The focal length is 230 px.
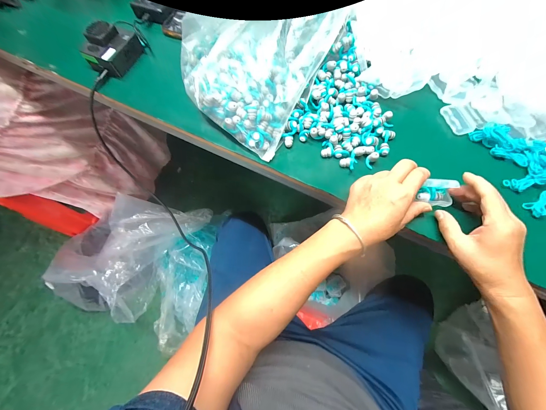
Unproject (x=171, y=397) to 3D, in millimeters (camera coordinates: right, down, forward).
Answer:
(-82, 154, 185)

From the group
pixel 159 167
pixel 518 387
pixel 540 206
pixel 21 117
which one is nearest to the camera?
pixel 518 387

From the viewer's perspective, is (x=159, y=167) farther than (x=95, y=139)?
Yes

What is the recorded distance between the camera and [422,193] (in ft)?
1.039

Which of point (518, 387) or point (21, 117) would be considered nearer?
point (518, 387)

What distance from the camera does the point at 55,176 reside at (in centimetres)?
65.5

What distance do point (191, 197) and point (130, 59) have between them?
749 mm

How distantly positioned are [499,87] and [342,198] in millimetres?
325

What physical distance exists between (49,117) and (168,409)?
0.763m

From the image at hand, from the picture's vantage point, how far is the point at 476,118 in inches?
14.56

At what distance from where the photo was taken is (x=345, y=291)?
2.151ft

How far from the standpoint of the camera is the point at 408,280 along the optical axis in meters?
0.556

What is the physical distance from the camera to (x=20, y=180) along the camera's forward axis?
0.582 metres

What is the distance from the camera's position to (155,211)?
0.834m

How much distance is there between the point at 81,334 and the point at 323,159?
1.245 m

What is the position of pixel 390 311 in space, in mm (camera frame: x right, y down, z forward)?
(220, 199, 434)

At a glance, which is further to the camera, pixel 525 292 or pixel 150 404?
pixel 525 292

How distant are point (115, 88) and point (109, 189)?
1.848ft

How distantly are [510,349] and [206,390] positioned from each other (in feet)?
1.057

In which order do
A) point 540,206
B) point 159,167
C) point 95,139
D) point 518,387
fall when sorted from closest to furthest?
1. point 518,387
2. point 540,206
3. point 95,139
4. point 159,167

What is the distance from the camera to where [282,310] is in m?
0.268

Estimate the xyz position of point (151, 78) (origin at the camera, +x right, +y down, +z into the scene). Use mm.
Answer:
(-221, -229, 421)

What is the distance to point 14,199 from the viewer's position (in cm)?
65.4
